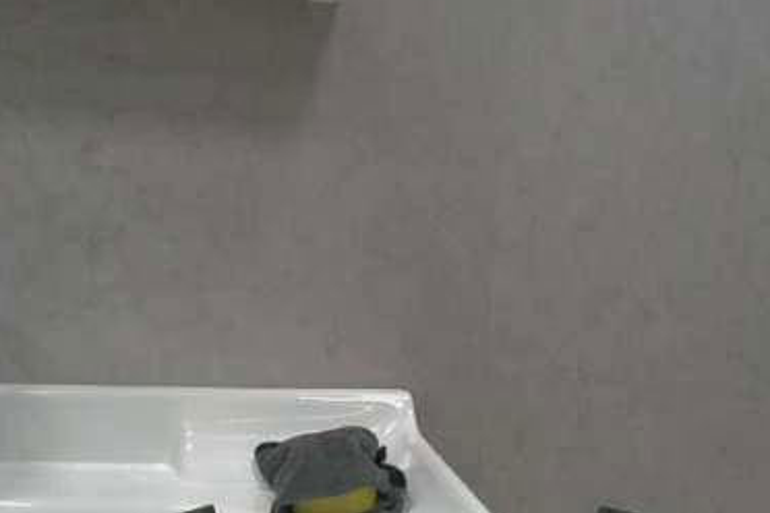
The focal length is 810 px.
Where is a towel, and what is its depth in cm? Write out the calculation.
Pixel: (332, 478)
Endpoints: (273, 494), (401, 471)
Apparent size = √((401 - 273)² + (494 - 471)²) = 130 px
Actual size ≈ 10.5 cm
Distance = focal length · actual size / apparent size = 810 · 10.5 / 130 = 65.4 cm
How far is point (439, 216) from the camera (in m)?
0.794
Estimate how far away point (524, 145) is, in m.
0.798
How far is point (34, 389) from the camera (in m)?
0.735
